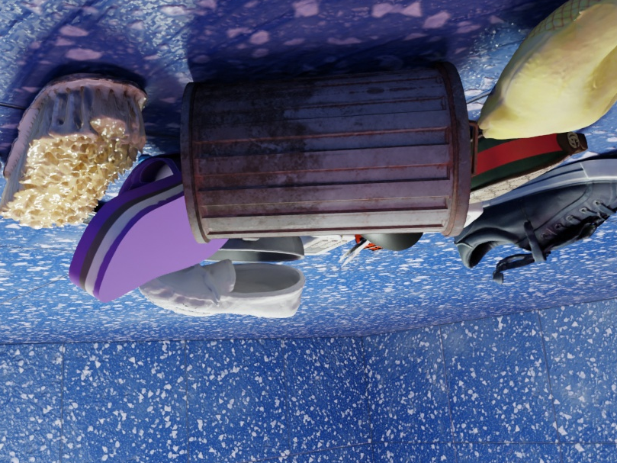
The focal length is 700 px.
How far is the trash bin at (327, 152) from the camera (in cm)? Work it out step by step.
Opposite edges: (181, 154), (472, 149)
True span across the view ≈ 21.9 cm
Span in the image = √((472 − 181)² + (154 − 149)²) = 291 px
Depth = focal length × true span ÷ span in the image = 700 × 21.9 ÷ 291 = 52.7 cm
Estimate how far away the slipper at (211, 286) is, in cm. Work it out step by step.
Opposite edges: (139, 287), (302, 290)
True span across the view ≈ 22.7 cm
Span in the image = √((302 − 139)² + (290 − 287)²) = 163 px
Depth = focal length × true span ÷ span in the image = 700 × 22.7 ÷ 163 = 97.5 cm
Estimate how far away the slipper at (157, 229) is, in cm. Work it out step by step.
Opposite edges: (69, 277), (185, 203)
True span across the view ≈ 12.2 cm
Span in the image = √((185 − 69)² + (277 − 203)²) = 138 px
Depth = focal length × true span ÷ span in the image = 700 × 12.2 ÷ 138 = 61.9 cm
